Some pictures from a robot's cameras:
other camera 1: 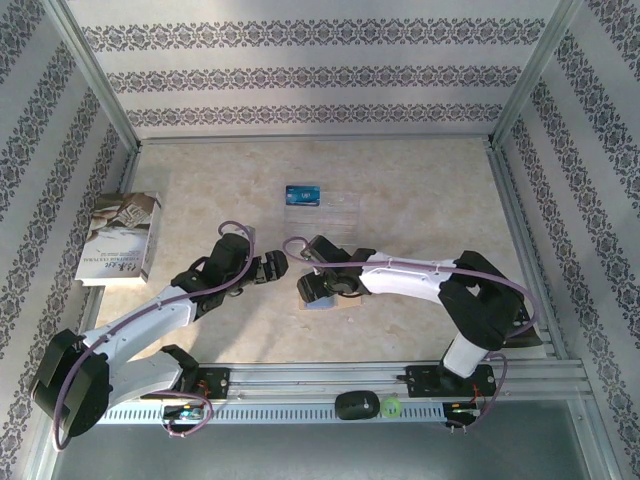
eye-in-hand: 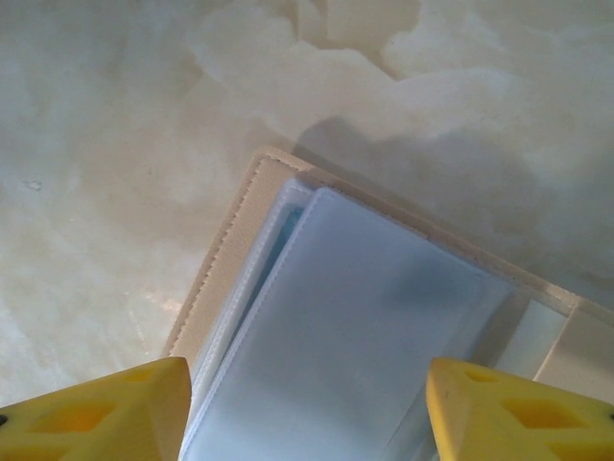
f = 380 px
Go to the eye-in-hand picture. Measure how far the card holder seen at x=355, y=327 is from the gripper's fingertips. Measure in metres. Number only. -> 0.023
